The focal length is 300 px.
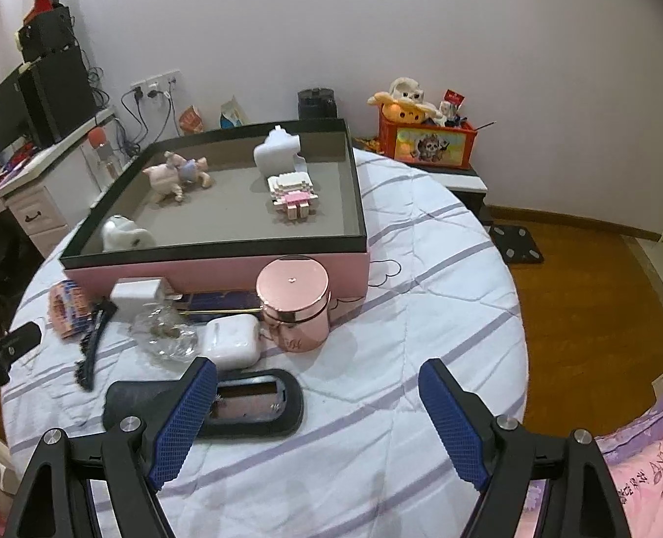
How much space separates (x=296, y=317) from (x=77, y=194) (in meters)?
1.163

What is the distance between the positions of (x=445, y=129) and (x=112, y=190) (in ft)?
3.139

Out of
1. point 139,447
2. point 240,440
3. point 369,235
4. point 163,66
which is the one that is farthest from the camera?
point 163,66

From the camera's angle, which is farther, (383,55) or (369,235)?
(383,55)

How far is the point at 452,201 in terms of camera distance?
0.314 metres

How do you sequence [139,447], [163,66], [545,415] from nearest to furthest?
[139,447] < [545,415] < [163,66]

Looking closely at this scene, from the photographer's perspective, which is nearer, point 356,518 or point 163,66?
point 356,518

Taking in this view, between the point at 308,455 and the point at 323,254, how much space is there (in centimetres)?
12.8

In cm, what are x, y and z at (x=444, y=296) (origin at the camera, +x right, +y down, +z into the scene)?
(9.0, 2.1, 22.7)

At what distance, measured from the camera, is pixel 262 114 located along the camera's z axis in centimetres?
106.7

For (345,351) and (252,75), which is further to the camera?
(252,75)

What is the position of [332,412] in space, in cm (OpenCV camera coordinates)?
(0.1, 8.8, 17.0)

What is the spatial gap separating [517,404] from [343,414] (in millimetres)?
124

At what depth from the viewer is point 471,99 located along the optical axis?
999 mm

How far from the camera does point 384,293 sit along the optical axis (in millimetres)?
232

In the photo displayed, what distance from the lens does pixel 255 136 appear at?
0.357 m

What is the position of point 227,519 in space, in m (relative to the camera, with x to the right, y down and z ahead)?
(-0.058, 0.143, 0.120)

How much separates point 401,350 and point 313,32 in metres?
1.112

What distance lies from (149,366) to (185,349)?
0.038 m

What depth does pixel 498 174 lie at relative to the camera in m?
1.248

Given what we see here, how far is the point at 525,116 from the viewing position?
1.014m

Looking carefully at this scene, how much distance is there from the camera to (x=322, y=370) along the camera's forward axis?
0.623 feet

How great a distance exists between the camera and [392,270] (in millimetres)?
247
